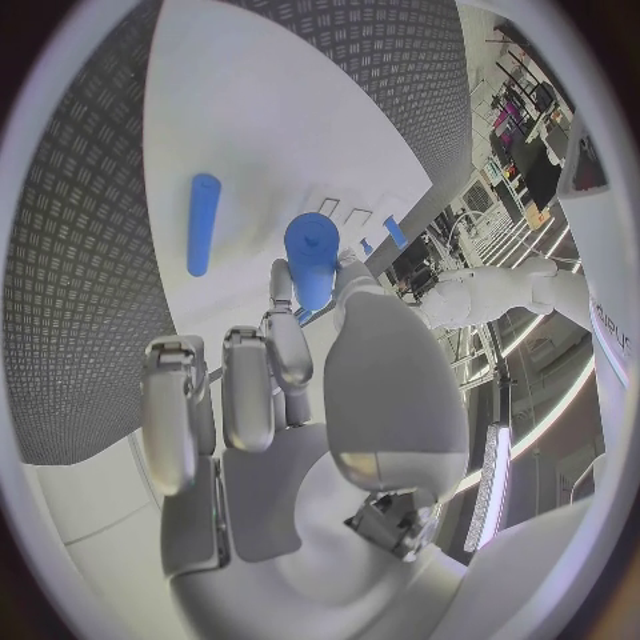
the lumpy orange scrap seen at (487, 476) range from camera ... no lumpy orange scrap in view
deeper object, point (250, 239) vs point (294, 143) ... point (250, 239)
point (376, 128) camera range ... 10.6 cm
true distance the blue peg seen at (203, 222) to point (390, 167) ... 18.2 cm
